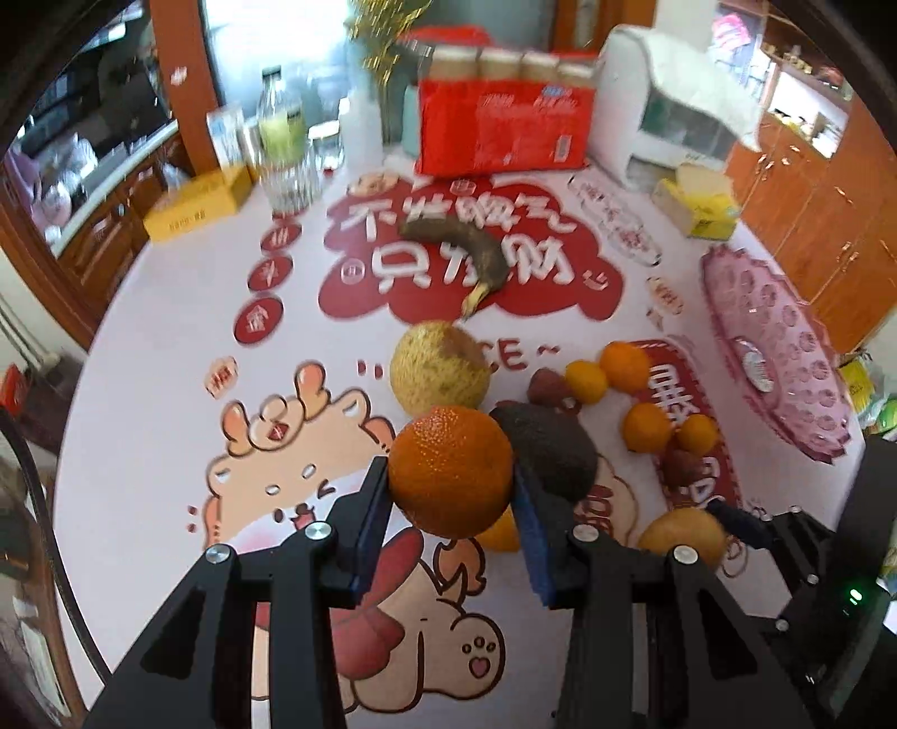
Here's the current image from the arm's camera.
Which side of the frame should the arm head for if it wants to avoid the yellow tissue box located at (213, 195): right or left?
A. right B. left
A. right
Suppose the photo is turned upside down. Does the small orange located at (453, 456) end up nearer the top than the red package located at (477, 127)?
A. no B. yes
B. yes
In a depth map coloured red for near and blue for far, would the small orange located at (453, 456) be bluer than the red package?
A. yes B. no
B. no
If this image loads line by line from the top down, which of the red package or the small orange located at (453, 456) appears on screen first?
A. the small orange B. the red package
B. the red package
